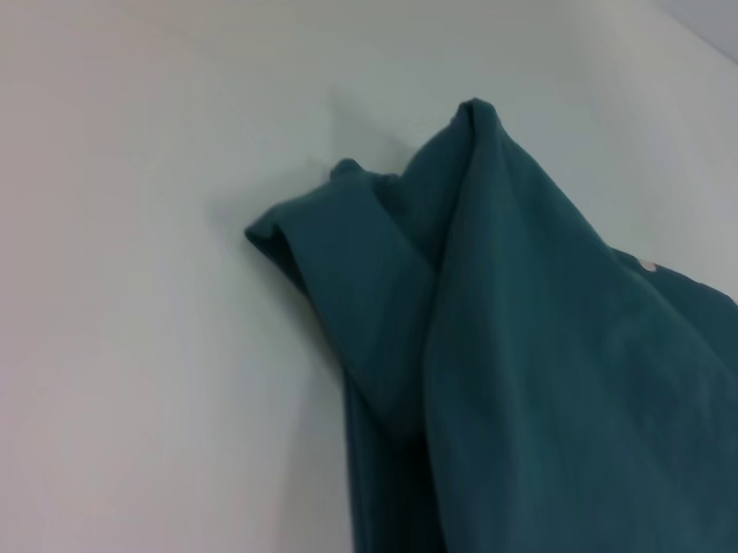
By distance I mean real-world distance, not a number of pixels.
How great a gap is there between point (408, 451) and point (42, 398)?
4.72 inches

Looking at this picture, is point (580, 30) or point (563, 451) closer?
point (563, 451)

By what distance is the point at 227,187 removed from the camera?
0.273 metres

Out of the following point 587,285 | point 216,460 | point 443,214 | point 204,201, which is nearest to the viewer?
point 216,460

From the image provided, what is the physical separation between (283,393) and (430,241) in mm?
117

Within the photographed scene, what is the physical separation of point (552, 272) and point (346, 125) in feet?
0.430

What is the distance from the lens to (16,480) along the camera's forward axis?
17.1 centimetres

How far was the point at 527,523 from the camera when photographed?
248 mm

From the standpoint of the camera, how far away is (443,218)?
1.081 ft

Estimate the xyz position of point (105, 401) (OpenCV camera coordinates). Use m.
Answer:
(-0.070, 0.033, 0.195)

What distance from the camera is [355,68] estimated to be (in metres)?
0.386

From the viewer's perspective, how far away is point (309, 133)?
32.6 centimetres

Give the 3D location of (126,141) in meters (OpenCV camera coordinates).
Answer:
(-0.086, -0.051, 0.258)

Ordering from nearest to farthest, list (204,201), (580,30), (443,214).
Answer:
(204,201), (443,214), (580,30)

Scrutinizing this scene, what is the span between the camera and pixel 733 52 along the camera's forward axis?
3.339 ft

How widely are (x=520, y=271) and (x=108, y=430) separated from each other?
0.215 meters

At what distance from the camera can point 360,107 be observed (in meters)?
0.364

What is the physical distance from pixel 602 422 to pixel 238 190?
0.611ft

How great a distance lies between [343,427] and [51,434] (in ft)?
0.299

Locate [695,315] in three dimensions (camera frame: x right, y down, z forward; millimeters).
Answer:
(205, 21, 436)

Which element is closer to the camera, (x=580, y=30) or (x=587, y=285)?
(x=587, y=285)

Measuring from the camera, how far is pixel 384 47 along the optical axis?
1.381ft

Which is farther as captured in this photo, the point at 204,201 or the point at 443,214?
the point at 443,214
